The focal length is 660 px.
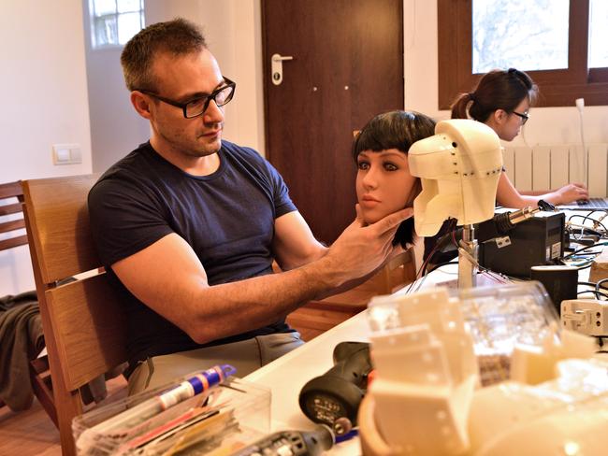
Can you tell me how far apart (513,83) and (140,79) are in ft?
6.17

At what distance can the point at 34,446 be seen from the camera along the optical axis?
2.34 metres

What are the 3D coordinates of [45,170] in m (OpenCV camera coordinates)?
(-1.19, -0.26, 3.04)

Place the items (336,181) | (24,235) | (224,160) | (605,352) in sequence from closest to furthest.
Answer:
(605,352)
(224,160)
(24,235)
(336,181)

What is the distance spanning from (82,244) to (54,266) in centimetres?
10

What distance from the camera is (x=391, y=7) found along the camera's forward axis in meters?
4.12

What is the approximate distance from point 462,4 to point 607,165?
1.27m

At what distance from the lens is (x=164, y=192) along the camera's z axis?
4.84 feet

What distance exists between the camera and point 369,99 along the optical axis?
4.25 m

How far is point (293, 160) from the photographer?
4555 mm

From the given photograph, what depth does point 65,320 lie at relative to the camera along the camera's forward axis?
1.24 metres

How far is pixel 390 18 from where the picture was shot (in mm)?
4133

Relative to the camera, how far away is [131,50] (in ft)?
5.19

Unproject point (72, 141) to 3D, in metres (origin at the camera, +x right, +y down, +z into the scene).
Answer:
(-1.11, -0.41, 3.18)

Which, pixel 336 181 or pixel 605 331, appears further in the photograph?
pixel 336 181

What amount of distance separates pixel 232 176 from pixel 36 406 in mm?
1643

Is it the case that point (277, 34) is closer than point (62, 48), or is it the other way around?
point (62, 48)

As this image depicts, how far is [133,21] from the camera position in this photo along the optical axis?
14.5 ft

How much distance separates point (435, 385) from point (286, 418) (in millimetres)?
481

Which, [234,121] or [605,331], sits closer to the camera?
[605,331]

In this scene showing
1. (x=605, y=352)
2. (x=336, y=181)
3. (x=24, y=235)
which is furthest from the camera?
(x=336, y=181)

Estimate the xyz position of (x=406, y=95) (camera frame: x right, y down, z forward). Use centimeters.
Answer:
(63, -82, 409)

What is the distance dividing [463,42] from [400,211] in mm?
3040
